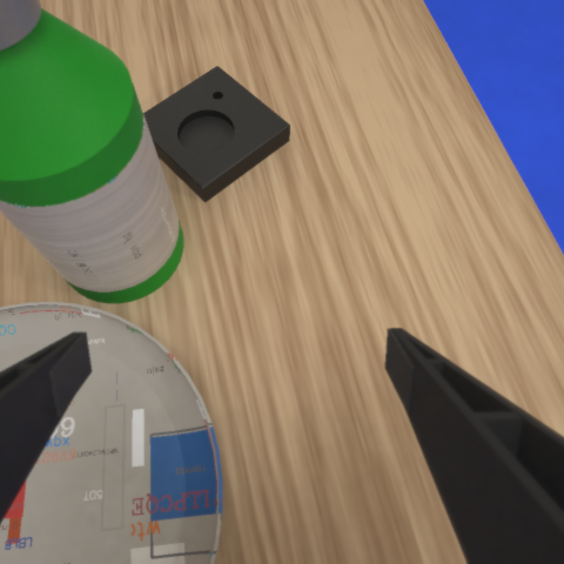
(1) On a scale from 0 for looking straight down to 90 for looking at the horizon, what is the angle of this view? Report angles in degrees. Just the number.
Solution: 25
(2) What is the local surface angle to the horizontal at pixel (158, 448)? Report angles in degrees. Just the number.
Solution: 0
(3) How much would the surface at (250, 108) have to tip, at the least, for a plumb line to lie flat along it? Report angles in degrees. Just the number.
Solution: 90
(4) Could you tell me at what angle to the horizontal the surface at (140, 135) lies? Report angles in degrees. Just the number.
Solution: 89
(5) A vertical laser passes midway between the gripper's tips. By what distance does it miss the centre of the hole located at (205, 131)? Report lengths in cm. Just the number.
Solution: 14.5
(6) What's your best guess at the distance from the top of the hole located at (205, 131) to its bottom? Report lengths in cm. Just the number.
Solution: 0.5
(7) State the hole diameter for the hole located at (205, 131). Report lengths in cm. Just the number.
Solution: 3.1
